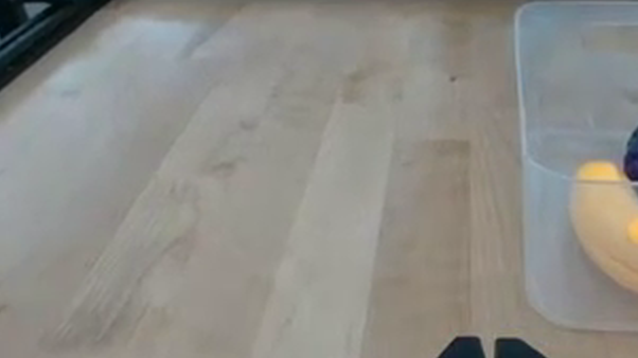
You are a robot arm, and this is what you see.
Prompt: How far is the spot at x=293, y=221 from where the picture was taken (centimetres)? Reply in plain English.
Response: The depth is 37.3 centimetres.

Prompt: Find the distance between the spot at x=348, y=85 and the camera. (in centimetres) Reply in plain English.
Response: The spot at x=348, y=85 sits about 50.9 centimetres away.

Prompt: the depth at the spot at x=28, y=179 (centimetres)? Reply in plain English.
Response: Somewhere near 43.9 centimetres.

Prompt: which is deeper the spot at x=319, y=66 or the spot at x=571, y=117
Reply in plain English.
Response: The spot at x=319, y=66, it's more distant.

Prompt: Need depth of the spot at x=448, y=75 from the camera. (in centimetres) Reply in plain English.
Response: Somewhere near 50.9 centimetres.

